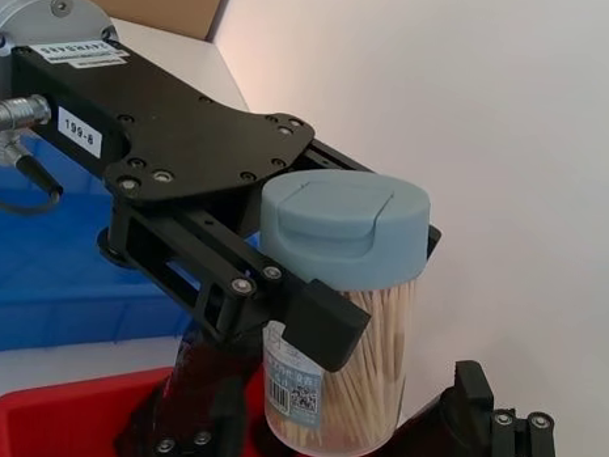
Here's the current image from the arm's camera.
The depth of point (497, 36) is 39.8 cm.
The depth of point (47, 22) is 17.2 cm.
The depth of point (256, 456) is 38.6 cm.
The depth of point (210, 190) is 14.1 cm.
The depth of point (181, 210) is 13.6 cm.
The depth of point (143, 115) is 15.8 cm.
